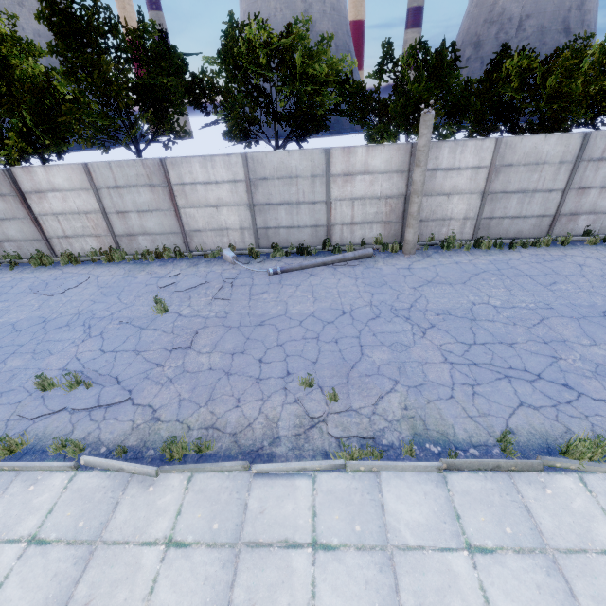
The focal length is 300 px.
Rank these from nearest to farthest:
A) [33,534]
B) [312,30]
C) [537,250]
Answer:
[33,534], [537,250], [312,30]

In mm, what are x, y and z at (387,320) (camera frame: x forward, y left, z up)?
(8164, -2283, -472)

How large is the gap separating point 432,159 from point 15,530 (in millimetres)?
13798

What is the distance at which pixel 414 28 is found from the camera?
67688 mm

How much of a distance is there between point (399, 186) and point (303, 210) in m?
3.72

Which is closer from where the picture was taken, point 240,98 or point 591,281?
point 591,281

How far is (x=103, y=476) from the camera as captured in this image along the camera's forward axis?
16.4ft

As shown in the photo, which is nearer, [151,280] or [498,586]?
[498,586]

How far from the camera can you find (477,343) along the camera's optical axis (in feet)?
23.6

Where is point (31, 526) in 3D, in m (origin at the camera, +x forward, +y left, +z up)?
(4.43, 3.97, -3.27)

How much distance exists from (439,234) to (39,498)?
44.7 ft

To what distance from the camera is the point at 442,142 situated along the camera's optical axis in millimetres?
10555

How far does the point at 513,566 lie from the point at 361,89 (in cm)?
1635

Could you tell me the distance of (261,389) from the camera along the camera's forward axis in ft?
20.9

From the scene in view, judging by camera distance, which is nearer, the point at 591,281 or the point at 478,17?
the point at 591,281

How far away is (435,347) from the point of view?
281 inches

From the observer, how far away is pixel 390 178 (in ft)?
36.9

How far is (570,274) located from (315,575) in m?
11.1

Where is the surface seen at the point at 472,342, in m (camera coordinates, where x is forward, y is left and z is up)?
(7.24, -4.06, -0.94)

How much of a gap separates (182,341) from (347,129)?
6897 cm

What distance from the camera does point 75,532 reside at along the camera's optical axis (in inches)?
171

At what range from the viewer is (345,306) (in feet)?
29.1

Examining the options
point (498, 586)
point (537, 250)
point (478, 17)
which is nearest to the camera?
point (498, 586)
